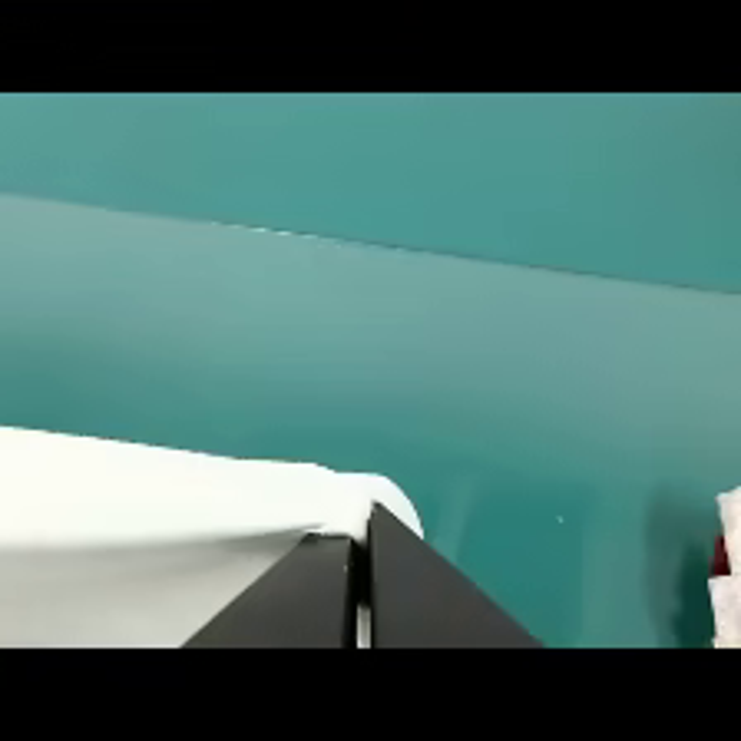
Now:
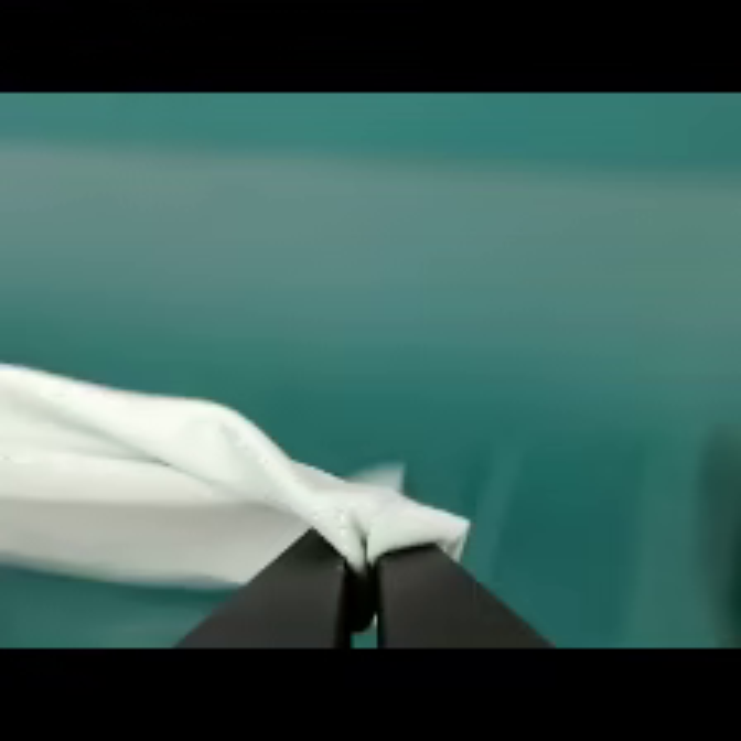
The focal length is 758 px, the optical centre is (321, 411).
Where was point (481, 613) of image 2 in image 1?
on the gripper
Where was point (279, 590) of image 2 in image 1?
on the gripper
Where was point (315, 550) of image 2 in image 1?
on the gripper
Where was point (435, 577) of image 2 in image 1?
on the gripper
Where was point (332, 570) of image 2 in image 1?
on the gripper
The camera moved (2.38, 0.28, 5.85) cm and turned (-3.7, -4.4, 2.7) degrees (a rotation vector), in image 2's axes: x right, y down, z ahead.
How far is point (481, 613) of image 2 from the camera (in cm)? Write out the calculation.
Match in image 1: it moves with the camera, so can't triangulate
Depth by eye ≈ 11.2 cm
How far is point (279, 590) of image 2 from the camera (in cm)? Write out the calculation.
Match in image 1: it moves with the camera, so can't triangulate
Depth by eye ≈ 12.1 cm
